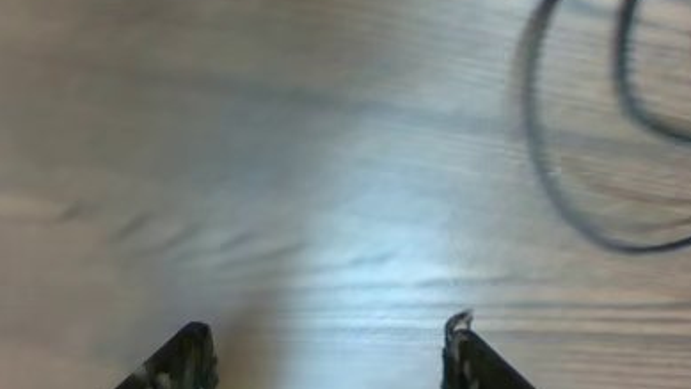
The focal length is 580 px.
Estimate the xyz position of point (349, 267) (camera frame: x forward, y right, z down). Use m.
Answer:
(0.339, 0.002, 0.042)

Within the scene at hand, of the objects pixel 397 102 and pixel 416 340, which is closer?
pixel 397 102

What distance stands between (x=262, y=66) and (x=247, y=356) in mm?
195

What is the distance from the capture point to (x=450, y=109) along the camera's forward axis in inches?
11.31

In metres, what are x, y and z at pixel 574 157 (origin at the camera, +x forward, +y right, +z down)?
(0.296, 0.117, -0.019)

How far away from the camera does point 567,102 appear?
0.282m

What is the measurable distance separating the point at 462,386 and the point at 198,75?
23.7 centimetres

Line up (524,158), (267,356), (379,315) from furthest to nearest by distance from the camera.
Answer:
(267,356)
(379,315)
(524,158)

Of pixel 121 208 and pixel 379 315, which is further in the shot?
pixel 379 315

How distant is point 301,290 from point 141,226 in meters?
0.100

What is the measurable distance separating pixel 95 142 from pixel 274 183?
100 mm

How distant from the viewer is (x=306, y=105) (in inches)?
11.44

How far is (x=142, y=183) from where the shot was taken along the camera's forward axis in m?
0.319

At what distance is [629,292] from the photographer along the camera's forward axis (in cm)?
33.6

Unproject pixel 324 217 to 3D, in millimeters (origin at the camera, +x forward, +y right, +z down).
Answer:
(323, -12, 12)

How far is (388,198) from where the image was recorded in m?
0.315

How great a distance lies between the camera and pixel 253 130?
0.981 ft

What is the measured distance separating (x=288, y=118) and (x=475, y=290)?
149mm

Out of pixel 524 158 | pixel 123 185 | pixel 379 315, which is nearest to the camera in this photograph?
pixel 524 158

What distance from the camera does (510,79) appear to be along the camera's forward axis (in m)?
0.278

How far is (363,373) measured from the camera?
1.247ft

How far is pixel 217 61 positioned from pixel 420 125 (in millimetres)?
106

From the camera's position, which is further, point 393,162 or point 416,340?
point 416,340
